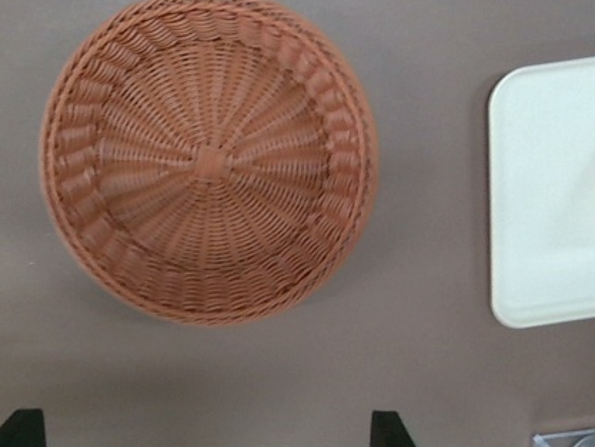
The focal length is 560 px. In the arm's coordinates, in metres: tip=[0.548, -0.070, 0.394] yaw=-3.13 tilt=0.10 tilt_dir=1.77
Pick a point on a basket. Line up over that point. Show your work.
Basket: at (210, 134)
Spot straight below the gripper: (231, 193)
Offset right in the picture ≈ -0.018 m
Offset up in the picture ≈ 0.056 m
Picture right, in the arm's axes = (cos(yaw), sin(yaw)) = (cos(-3.13), sin(-3.13)) = (-1.000, -0.012)
Picture up, in the arm's axes = (-sin(yaw), cos(yaw)) = (0.012, -1.000)
Move = offset right × picture right + offset up × picture up = -0.018 × (-1.000, -0.012) + 0.056 × (0.012, -1.000) = (0.019, -0.056) m
Target = tip + move = (0.548, -0.070) + (0.019, -0.056) = (0.567, -0.126) m
Distance to move = √(0.019² + (-0.056)²) = 0.059 m
Already lined up (within 0.02 m)? 0.059 ≥ 0.02, so no
